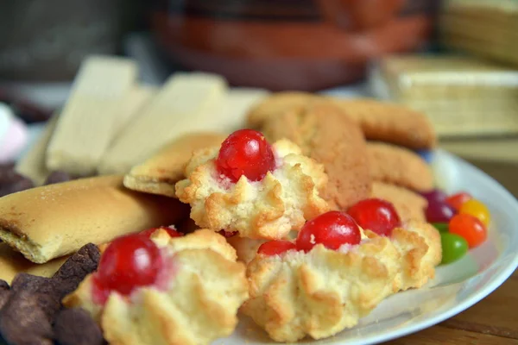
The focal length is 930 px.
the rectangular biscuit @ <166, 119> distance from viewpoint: 381 mm.
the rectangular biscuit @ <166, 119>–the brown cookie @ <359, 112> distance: 80 mm.
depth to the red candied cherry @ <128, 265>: 247 mm.
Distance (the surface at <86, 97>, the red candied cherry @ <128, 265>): 161 mm.
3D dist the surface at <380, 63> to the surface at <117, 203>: 226 mm.
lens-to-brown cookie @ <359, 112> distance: 363 mm.
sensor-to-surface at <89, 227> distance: 293 mm.
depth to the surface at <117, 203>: 303 mm.
